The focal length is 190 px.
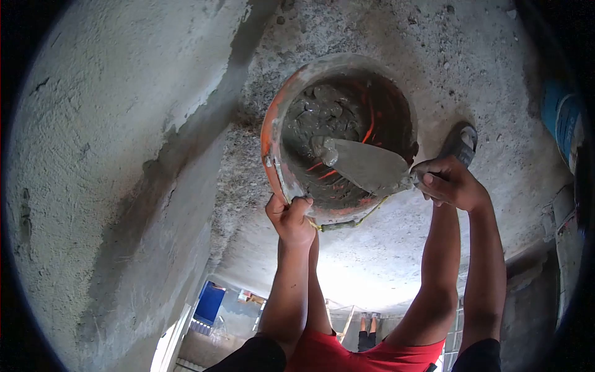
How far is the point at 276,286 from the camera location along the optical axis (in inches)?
13.63

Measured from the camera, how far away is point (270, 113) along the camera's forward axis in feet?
0.818

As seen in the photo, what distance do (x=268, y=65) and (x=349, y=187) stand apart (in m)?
0.390

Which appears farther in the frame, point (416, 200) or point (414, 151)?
point (416, 200)

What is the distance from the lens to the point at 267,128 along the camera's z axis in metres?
0.256

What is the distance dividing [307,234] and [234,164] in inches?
23.56

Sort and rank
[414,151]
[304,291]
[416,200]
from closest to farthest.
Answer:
[414,151] < [304,291] < [416,200]

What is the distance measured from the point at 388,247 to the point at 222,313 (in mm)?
4812

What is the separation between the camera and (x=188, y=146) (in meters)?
0.378

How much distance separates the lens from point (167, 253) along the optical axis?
20.64 inches

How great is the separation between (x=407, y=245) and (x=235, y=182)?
1.070 m

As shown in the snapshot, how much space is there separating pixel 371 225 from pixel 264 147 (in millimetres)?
872

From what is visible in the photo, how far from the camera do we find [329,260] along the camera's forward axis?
1.450m

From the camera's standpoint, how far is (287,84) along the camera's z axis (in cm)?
23.5

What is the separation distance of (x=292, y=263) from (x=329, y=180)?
7.89 inches

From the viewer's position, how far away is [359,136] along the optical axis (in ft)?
1.445

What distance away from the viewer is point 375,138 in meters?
0.400

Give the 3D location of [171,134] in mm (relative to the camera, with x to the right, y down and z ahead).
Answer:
(-229, -101, 282)

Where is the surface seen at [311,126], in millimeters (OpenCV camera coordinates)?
(33, -150, 437)

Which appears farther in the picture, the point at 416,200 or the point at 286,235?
the point at 416,200

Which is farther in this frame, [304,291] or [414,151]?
[304,291]

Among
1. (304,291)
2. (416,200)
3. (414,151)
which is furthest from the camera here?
(416,200)

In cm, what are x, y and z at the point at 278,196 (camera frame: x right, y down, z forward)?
(-3.2, 1.1, 31.5)
